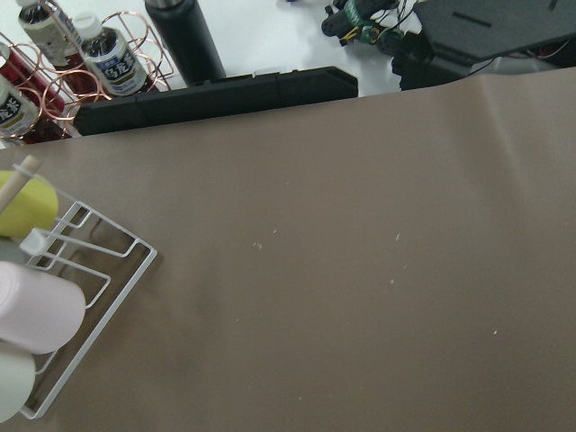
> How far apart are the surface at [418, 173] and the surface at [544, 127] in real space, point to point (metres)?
0.151
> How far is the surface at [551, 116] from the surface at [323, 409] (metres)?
0.411
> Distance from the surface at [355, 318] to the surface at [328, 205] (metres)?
0.129
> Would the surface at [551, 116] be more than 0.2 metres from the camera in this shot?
Yes
